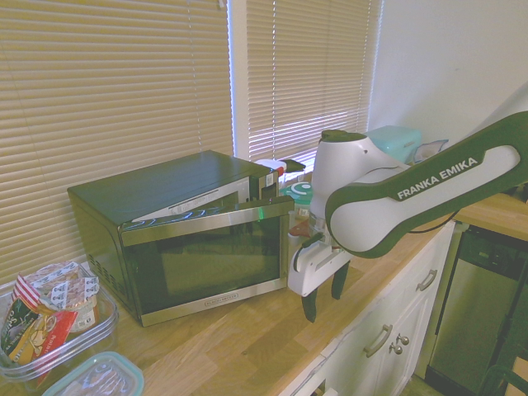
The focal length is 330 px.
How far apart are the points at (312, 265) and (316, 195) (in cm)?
11.1
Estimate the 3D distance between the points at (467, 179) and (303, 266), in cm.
27.0
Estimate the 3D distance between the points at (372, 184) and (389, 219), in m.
0.050
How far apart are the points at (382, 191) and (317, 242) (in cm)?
19.1
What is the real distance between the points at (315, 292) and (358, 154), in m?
0.255
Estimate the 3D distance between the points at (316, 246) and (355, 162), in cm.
15.2
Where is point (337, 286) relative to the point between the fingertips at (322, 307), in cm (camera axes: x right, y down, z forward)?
3.2, -3.8, 1.0
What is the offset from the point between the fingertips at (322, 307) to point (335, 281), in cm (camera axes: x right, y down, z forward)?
2.7, -4.8, 1.1
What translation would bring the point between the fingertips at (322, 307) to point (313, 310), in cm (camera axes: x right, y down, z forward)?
-2.8, -1.3, -5.7
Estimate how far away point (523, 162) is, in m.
0.303
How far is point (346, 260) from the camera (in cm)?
61.7
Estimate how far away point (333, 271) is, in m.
0.591
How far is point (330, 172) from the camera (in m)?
0.497
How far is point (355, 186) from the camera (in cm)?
40.9
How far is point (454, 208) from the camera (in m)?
0.344
